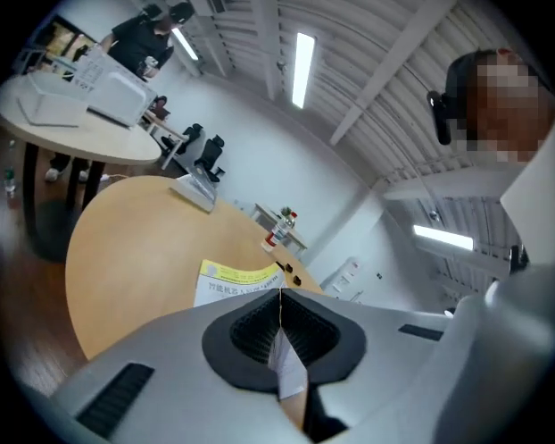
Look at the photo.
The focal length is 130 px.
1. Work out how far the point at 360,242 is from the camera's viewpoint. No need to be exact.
2.9 m.
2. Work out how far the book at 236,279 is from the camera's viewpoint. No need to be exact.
0.3 m.
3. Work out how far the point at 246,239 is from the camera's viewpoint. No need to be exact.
0.6 m.
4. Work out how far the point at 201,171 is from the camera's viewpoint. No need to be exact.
0.6 m.
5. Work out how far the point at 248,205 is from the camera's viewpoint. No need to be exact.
2.9 m.
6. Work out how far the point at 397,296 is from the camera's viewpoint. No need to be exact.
3.0 m.
